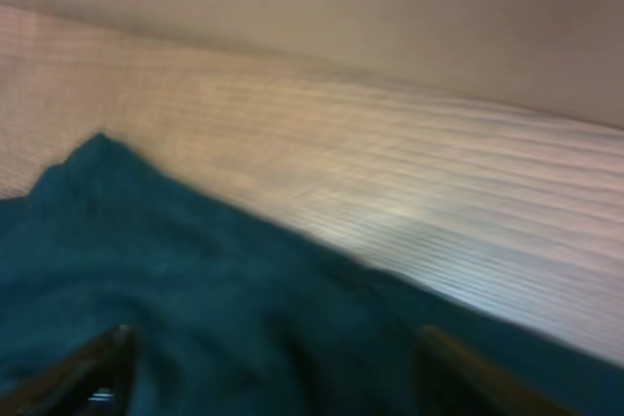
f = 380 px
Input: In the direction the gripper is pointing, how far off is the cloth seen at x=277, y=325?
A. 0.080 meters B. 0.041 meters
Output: A.
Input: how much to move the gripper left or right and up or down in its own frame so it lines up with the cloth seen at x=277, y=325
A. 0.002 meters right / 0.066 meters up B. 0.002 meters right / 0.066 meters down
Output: B.
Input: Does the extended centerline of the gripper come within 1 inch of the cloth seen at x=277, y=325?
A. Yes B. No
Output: B.
